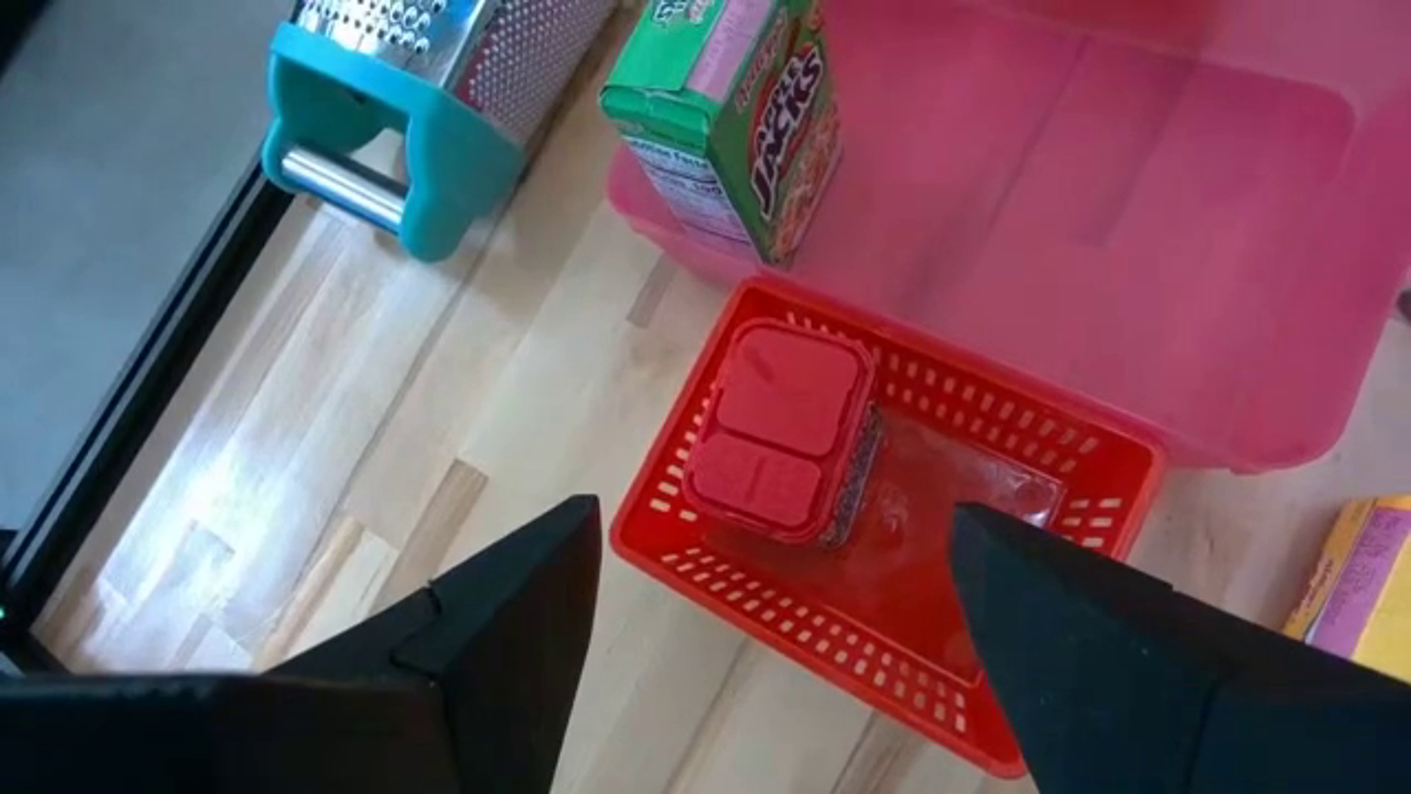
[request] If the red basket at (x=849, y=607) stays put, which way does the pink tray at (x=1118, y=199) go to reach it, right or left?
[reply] left
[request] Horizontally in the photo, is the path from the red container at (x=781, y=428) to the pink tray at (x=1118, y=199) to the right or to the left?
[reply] right
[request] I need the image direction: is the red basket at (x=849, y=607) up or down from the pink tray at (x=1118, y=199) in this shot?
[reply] down
